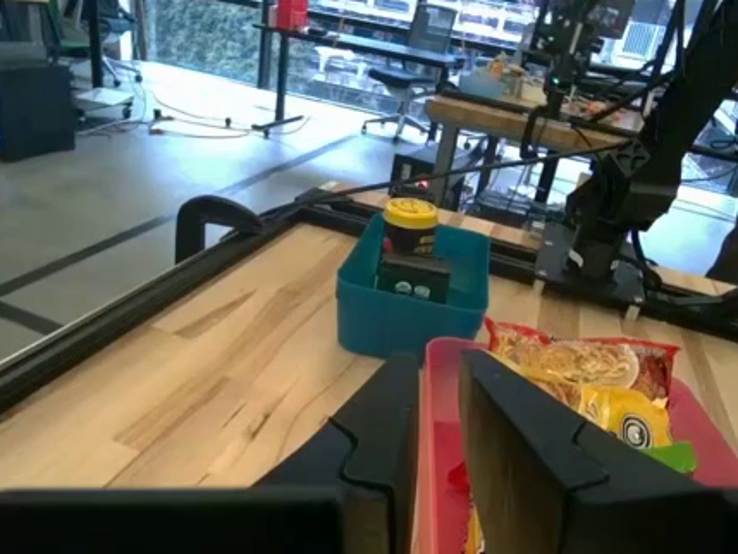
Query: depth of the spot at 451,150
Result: Approximately 1.92 meters.
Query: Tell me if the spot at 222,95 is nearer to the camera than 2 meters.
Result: No.
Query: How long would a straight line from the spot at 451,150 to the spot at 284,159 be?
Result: It's about 2.21 meters.
